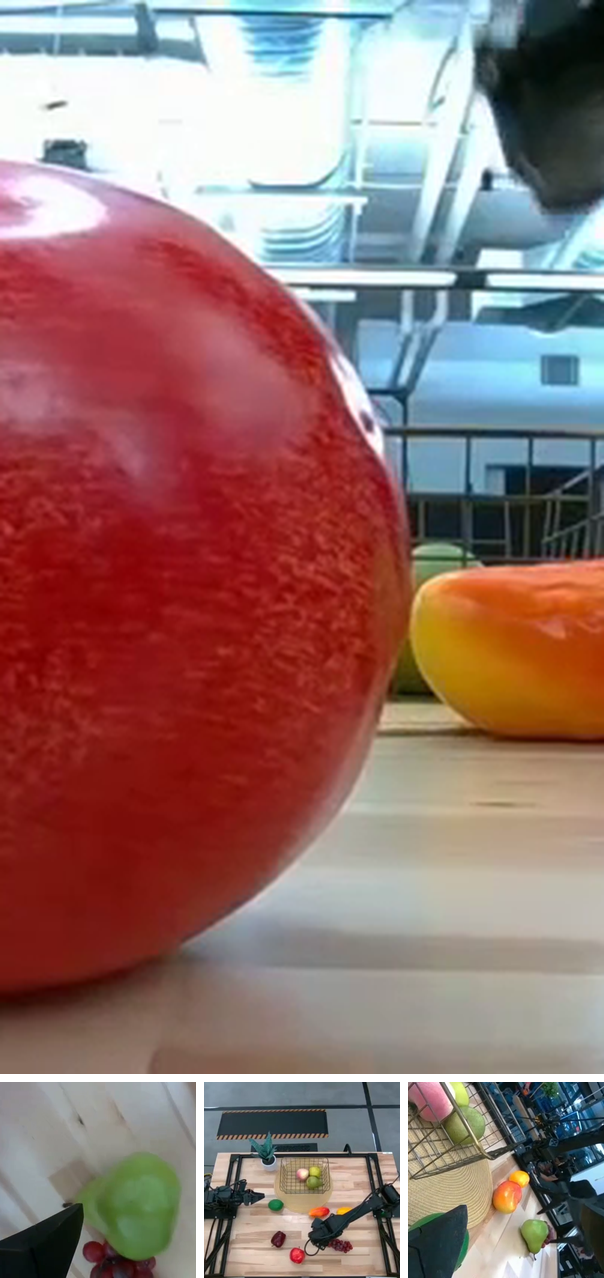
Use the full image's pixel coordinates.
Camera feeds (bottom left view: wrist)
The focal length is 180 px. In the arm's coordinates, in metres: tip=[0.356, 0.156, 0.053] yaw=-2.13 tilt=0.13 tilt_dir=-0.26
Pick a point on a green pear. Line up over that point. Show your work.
Green pear: pixel (132, 1210)
Going straight down, the gripper lands at: (141, 1210)
Error right in the picture ~ -0.006 m
Error up in the picture ~ 0.001 m
Picture right, in the arm's axes = (cos(yaw), sin(yaw)) = (cos(-2.13), sin(-2.13)) = (-0.531, -0.848)
Picture up, in the arm's axes = (-sin(yaw), cos(yaw)) = (0.848, -0.531)
Move = error right * picture right + error up * picture up = -0.006 * (-0.531, -0.848) + 0.001 * (0.848, -0.531) = (0.004, 0.005) m
New position = tip + move = (0.356, 0.156) + (0.004, 0.005) = (0.360, 0.161) m
Distance to move = sqrt(0.004**2 + 0.005**2) = 0.006 m
Lined up already (within 0.02 m)? 0.006 < 0.02, so yes
